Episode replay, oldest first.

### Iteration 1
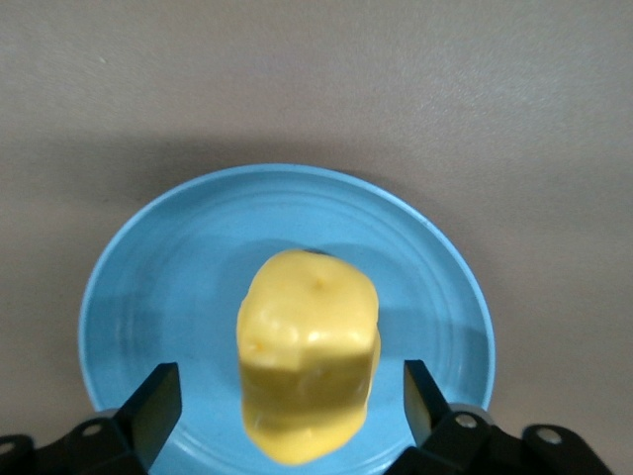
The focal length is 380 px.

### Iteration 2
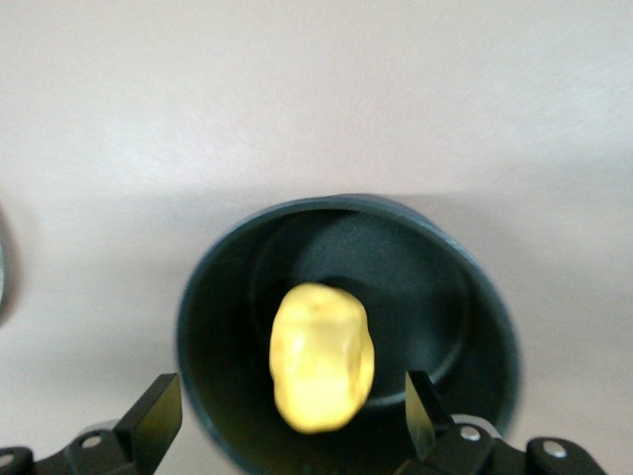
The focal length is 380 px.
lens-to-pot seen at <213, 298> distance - 22cm
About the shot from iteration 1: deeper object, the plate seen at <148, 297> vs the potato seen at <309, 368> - The plate
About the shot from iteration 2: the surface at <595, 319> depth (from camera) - 23cm
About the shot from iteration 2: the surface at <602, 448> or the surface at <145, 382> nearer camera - The surface at <602, 448>
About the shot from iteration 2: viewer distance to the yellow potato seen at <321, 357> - 23cm
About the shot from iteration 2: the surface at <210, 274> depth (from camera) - 20cm
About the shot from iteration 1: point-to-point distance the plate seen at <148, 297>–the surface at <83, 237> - 5cm
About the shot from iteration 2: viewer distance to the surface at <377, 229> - 25cm
